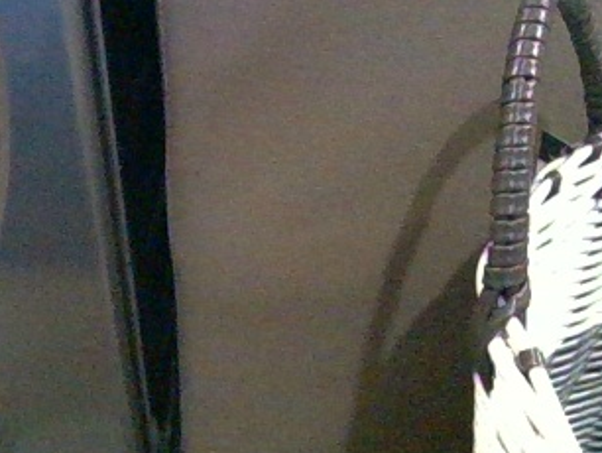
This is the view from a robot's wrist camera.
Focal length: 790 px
- What's the range from the camera to the dark handle near x=534, y=115? (Unit: m) Number only.
= 0.238
- How do the point at x=341, y=452 and the point at x=298, y=10 compare, which is closer to the camera?
= point at x=298, y=10
- How far into the scene is the point at x=459, y=12, counting from the camera? (Unit: m) Number only.
= 0.346
- Depth check: which is nearer the camera, the point at x=105, y=176 or the point at x=589, y=20?
= point at x=589, y=20
- Calculate the distance from the point at x=298, y=10 to the dark handle near x=534, y=115. (Unit: m) Number only.
= 0.141
- Let me know the depth of the point at x=40, y=444. (Unit: m) Number only.
= 0.460
